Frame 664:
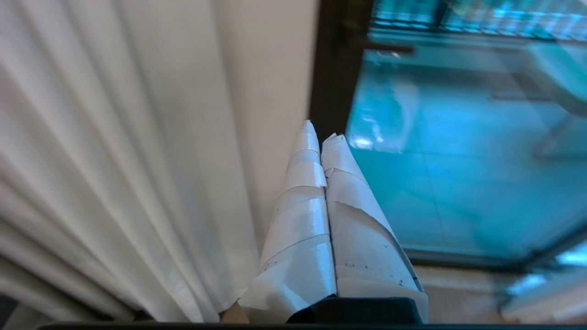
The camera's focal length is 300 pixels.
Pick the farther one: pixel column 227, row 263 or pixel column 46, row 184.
pixel column 227, row 263
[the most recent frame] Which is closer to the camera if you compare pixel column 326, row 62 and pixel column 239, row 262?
pixel column 326, row 62
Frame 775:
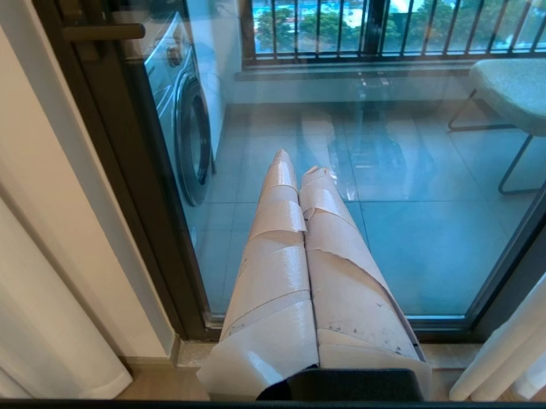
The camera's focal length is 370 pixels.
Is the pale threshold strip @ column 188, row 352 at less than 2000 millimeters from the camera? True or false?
true
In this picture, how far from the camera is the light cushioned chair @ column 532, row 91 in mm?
around 660 millimeters
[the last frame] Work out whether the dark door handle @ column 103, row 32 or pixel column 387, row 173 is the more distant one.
pixel column 387, row 173
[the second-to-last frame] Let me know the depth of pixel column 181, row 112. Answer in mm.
around 549 millimeters
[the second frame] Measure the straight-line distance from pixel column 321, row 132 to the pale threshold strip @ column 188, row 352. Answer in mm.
around 875 millimeters
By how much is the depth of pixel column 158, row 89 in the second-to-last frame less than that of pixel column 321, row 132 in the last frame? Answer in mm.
228 millimeters
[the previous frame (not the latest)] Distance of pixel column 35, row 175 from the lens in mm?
around 408 millimeters
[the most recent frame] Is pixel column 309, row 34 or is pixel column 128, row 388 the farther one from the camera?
pixel column 128, row 388
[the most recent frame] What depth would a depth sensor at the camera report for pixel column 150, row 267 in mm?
around 965 millimeters
